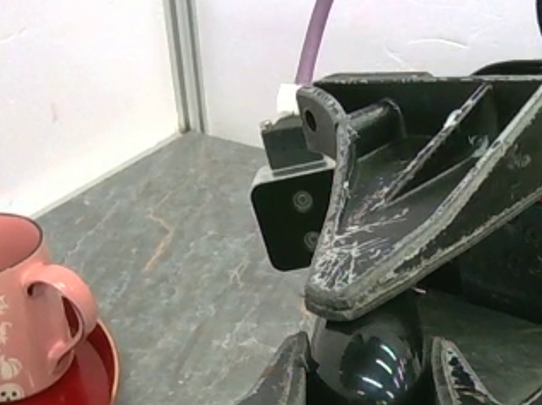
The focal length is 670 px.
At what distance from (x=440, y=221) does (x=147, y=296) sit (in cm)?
53.1

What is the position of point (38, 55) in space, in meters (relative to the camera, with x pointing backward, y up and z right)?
(-0.782, 0.154, -0.243)

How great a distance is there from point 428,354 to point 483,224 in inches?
1.21

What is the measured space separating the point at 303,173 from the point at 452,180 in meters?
0.12

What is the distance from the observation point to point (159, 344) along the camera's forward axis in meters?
0.58

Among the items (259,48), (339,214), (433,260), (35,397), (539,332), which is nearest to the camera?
(433,260)

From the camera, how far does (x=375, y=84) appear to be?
0.664 ft

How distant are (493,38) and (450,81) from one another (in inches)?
23.52

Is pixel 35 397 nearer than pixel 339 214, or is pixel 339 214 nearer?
pixel 339 214

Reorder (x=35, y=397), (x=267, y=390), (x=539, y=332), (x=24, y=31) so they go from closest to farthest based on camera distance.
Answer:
1. (x=267, y=390)
2. (x=539, y=332)
3. (x=35, y=397)
4. (x=24, y=31)

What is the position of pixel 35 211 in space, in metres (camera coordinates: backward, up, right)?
(-0.807, -0.012, -0.260)

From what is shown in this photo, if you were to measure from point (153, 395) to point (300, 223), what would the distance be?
30.6cm

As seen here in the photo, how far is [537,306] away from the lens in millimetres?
184

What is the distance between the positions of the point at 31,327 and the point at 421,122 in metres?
0.39

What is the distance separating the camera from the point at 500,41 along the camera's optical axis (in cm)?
71.9

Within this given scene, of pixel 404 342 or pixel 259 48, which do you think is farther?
pixel 259 48

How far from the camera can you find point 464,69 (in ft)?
2.47

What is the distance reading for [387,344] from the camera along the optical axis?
11.9 cm

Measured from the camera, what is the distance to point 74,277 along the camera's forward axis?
1.577ft

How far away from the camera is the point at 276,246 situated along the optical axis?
0.929ft

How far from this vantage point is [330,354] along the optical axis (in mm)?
119

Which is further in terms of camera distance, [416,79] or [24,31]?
[24,31]

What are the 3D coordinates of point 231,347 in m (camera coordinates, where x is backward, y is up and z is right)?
(-0.572, -0.123, -0.033)
